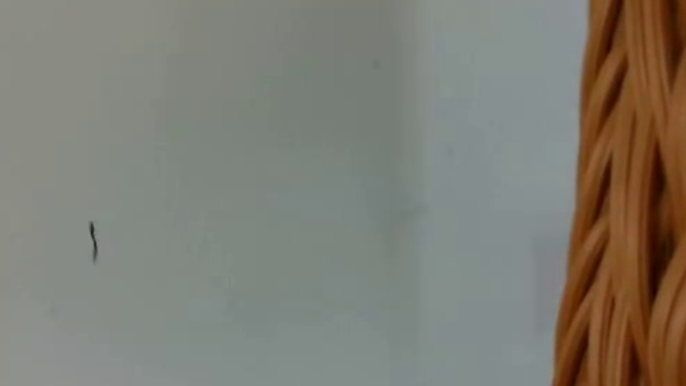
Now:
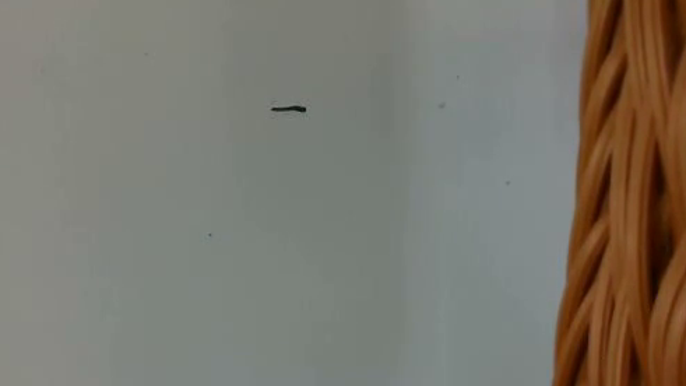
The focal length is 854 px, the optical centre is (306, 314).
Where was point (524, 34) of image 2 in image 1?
[504, 307]
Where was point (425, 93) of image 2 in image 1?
[410, 371]
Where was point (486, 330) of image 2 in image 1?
out of view
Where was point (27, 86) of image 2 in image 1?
out of view
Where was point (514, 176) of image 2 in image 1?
out of view
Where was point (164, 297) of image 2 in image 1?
out of view
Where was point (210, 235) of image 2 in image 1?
out of view
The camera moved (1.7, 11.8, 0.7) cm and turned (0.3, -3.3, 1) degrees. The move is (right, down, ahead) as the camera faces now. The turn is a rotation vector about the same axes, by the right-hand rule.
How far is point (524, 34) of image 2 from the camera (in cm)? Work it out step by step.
In image 1: (504, 307)
Lens distortion: small
Without the rotation = (504, 307) rotated by (-0.3, 3.3, -1) degrees = (556, 307)
Shift in y = 307 - 34 = 273 px
Pixels from centre = 307 - 314 = -7 px
Depth = (focal length * move down - pixels from centre * move ahead) / shift = (854 * 11.8 - (-7) * 0.7) / 273 = (10077.2 - (-4.9)) / 273 = 10082.1 / 273 = 36.9 cm
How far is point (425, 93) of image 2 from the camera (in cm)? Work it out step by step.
In image 1: (410, 371)
Lens distortion: small
Without the rotation = (410, 371) rotated by (-0.3, 3.3, -1) degrees = (461, 374)
Shift in y = 374 - 93 = 281 px
Pixels from centre = 374 - 314 = 60 px
Depth = (focal length * move down - pixels from centre * move ahead) / shift = (854 * 11.8 - 60 * 0.7) / 281 = (10077.2 - 42) / 281 = 10035.2 / 281 = 35.7 cm
